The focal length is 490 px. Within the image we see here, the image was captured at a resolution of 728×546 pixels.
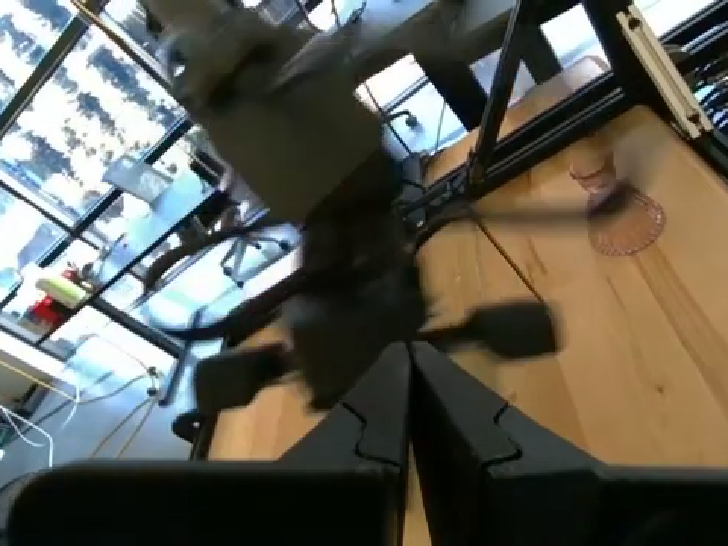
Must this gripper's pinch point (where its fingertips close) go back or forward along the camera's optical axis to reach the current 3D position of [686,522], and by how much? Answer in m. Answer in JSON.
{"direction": "back", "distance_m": 0.074}

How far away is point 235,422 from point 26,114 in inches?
142.61

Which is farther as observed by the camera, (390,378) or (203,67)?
(203,67)

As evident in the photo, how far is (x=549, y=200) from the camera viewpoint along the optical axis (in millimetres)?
585

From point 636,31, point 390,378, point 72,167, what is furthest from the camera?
point 72,167

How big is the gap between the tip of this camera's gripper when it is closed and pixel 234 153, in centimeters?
12.1

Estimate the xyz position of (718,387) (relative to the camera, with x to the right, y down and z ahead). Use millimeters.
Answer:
(253, 82, 349)

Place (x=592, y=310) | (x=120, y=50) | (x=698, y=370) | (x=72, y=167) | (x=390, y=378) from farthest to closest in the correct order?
(x=72, y=167) > (x=120, y=50) > (x=592, y=310) > (x=698, y=370) > (x=390, y=378)

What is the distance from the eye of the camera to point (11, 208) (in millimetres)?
3692

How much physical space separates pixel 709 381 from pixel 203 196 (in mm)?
2162

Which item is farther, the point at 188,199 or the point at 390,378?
the point at 188,199

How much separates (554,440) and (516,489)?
0.66 inches

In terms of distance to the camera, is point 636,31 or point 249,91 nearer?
point 249,91

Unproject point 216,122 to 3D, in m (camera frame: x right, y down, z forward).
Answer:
(-0.057, -0.058, 0.189)

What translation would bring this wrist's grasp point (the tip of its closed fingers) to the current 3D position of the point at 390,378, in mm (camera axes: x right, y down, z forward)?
(-5, -2, -25)

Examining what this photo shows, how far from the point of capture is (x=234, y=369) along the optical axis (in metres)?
0.250

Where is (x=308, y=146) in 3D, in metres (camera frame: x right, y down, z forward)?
(-0.021, -0.048, 0.188)

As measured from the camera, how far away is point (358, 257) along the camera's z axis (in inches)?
8.57

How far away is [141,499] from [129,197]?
412.5 centimetres

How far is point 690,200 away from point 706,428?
227 millimetres

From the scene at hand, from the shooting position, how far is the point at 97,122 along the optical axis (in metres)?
3.395

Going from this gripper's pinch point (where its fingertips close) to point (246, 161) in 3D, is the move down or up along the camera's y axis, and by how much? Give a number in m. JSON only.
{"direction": "up", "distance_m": 0.063}

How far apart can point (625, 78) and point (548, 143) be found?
0.109m

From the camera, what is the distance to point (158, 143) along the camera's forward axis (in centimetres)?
348.4

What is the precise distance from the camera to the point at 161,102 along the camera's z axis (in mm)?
3339

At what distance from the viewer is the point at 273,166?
18.9 cm

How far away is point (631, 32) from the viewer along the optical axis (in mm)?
520
